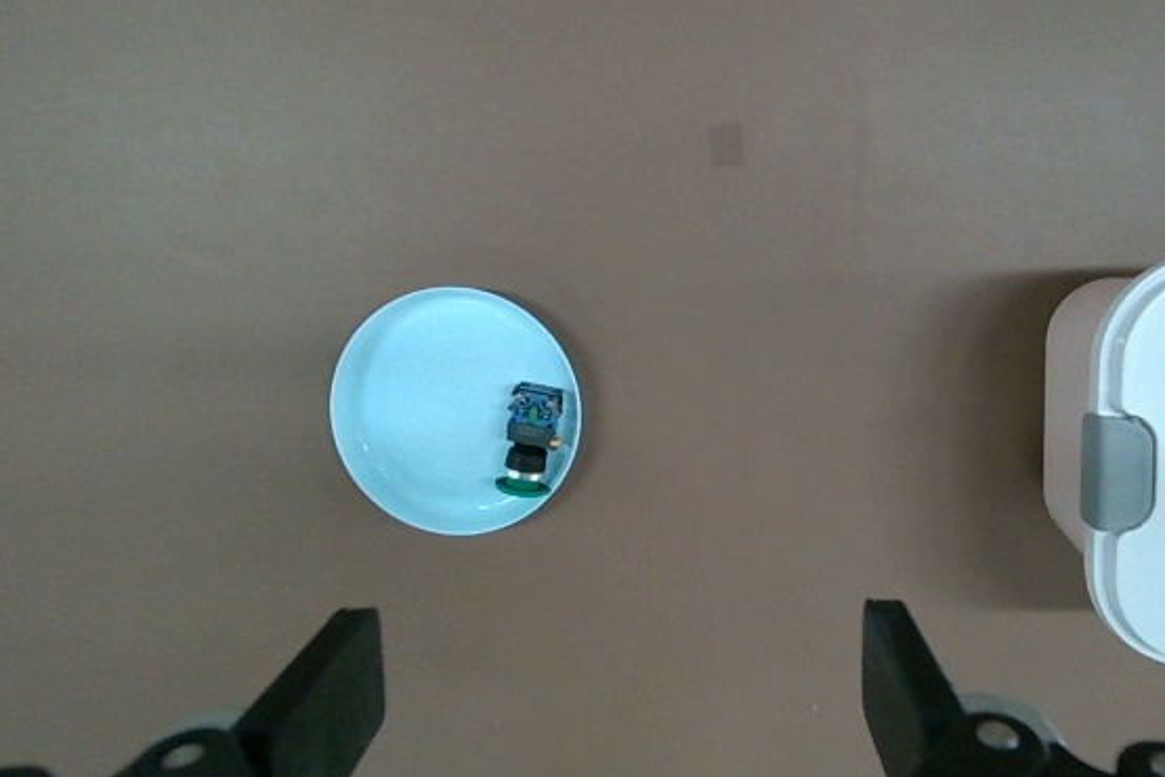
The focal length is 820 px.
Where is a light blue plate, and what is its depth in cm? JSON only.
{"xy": [431, 368], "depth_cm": 60.5}
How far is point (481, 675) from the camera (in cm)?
63.1
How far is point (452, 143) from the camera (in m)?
0.590
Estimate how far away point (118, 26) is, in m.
0.589
